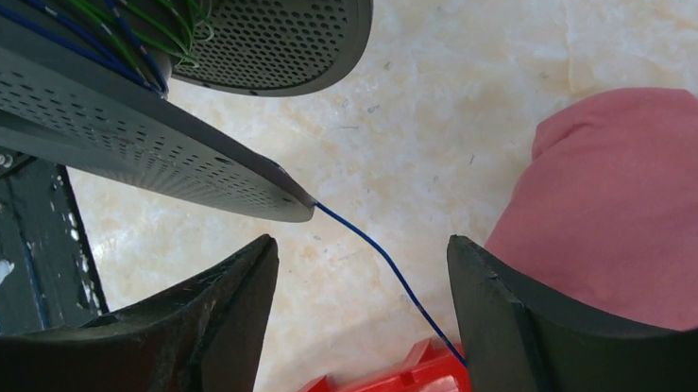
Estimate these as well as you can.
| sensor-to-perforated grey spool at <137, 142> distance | 89 mm |
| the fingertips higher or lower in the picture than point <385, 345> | Higher |
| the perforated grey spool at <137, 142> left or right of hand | Left |
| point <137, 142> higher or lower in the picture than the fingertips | Higher |
